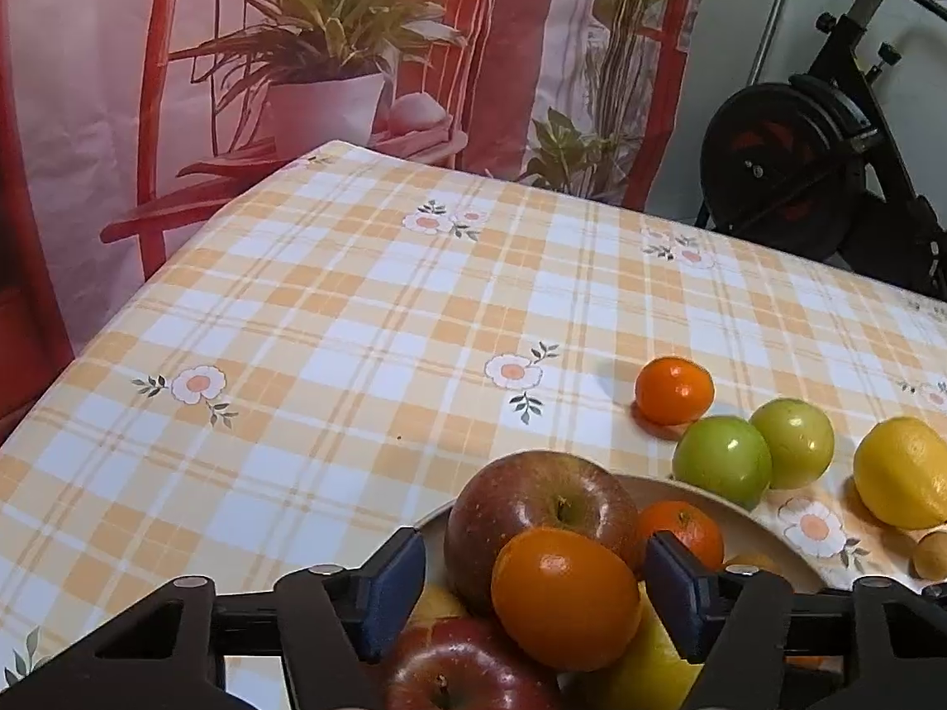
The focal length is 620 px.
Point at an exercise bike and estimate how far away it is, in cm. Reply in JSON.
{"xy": [786, 151], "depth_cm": 128.9}
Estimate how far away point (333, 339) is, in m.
0.33
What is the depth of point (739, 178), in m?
1.43
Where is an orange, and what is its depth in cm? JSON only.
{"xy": [566, 599], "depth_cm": 14.0}
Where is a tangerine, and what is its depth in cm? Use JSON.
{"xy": [685, 513], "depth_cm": 22.9}
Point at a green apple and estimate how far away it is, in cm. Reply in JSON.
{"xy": [721, 454], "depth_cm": 25.3}
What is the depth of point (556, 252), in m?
0.44
